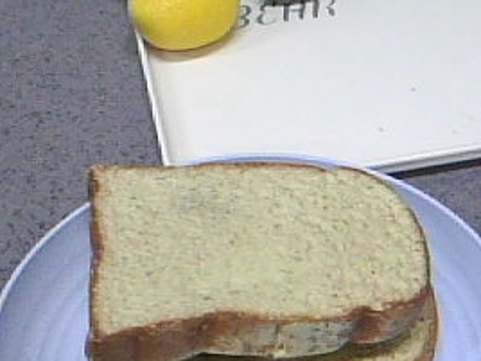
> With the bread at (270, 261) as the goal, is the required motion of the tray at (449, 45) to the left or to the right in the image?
Left
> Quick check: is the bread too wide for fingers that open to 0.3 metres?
No
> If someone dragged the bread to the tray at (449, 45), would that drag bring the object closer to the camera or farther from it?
Farther
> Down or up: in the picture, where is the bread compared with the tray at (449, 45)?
Down
